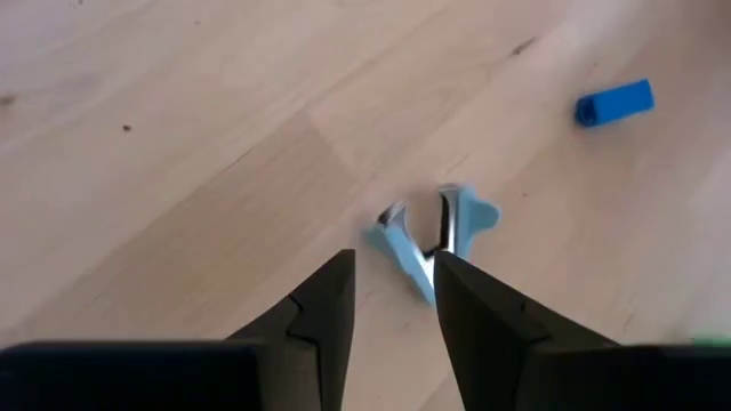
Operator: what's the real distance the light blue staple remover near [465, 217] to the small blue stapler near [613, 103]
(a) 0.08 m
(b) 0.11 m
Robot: b
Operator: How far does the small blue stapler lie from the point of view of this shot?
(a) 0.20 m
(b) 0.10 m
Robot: a
